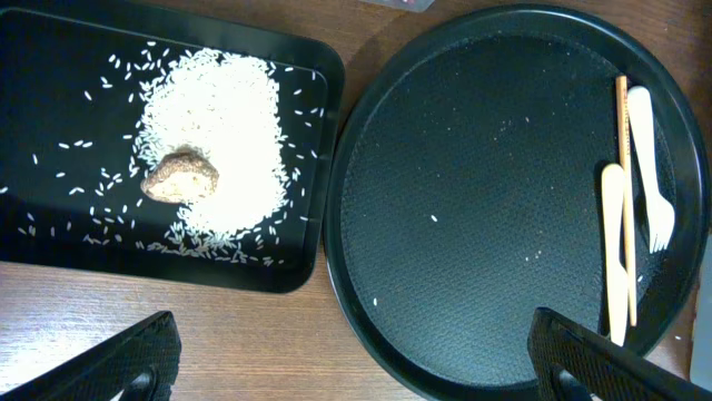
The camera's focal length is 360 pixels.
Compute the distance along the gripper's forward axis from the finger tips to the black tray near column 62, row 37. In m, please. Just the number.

0.226

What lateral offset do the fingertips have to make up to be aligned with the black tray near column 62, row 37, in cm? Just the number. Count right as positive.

-22.3

